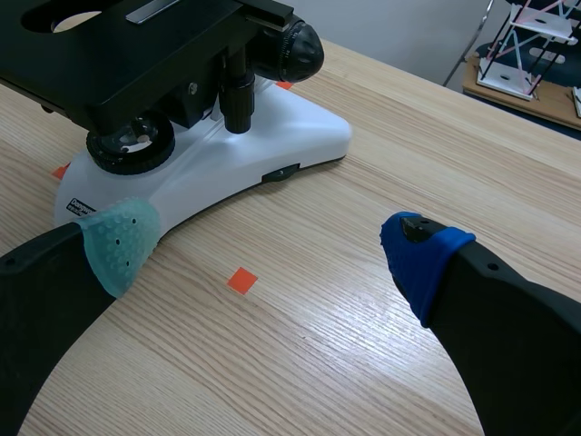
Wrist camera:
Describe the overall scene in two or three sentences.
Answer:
A black and white microscope stands on a light wood-grain table, with small orange-red squares on the tabletop around it. Black gripper fingers with teal and blue tip coverings reach in from the bottom of the view. In the upper right background there is a white structure with thin pink and black rods.
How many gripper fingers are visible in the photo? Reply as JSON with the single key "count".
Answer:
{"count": 2}
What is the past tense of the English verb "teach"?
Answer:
Taught
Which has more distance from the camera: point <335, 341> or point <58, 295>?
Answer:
Point <335, 341>.
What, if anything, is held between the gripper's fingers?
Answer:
Nothing is held between the gripper's fingers.
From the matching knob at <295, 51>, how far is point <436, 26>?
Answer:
About 1168mm.
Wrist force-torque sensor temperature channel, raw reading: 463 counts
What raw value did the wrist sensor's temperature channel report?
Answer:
463 counts
